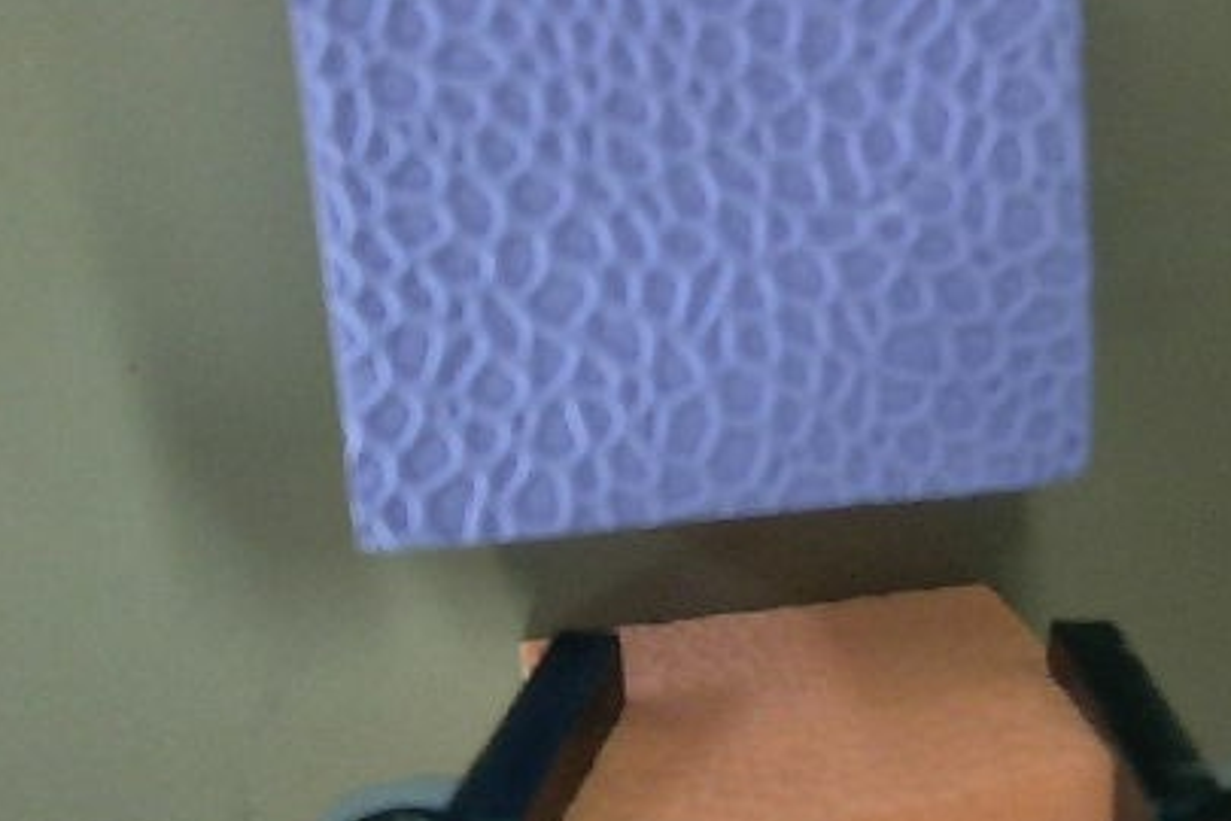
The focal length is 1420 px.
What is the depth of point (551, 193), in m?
0.11
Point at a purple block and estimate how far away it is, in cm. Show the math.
Pixel: (688, 34)
Edges: (312, 160), (1078, 91)
Span in pixels = √((1078 − 312)² + (160 − 91)²) = 769 px
Actual span ≈ 5.9 cm
Depth = focal length × actual span / span in pixels = 1420 × 5.9 / 769 = 10.9 cm
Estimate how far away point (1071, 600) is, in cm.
18.7
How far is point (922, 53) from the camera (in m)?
0.11
